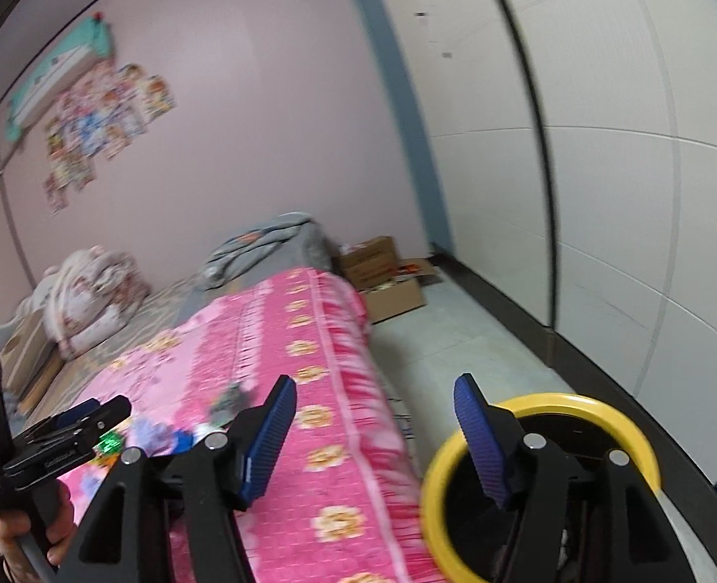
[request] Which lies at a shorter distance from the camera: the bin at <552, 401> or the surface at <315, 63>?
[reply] Closer: the bin at <552, 401>
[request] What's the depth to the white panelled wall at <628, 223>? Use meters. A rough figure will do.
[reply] Roughly 0.45 m from the viewpoint.
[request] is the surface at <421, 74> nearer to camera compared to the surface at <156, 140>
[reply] yep
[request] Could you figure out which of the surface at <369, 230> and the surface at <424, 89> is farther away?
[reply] the surface at <369, 230>
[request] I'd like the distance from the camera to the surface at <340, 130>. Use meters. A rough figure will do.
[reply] Close to 1.57 m.
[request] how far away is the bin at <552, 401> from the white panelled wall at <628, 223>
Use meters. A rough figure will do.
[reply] Around 0.44 m, point to point.
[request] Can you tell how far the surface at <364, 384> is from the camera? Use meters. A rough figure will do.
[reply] That's 0.48 m.
